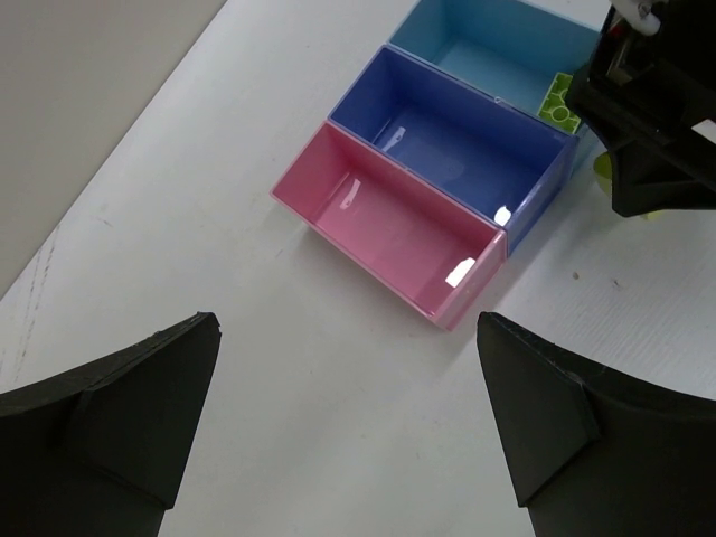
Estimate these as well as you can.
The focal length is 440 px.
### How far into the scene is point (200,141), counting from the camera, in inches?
The photo places point (200,141) at a depth of 18.6 inches.

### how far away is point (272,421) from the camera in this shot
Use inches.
The distance from the camera to point (272,421) is 14.8 inches.

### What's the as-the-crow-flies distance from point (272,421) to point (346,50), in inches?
In the real scene, point (272,421) and point (346,50) are separated by 14.2 inches, point to point.

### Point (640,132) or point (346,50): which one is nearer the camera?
Comparing point (640,132) and point (346,50), the smaller distance from the camera belongs to point (640,132).

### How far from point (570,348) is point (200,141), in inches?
Measured point to point, point (200,141) and point (570,348) are 16.2 inches apart.

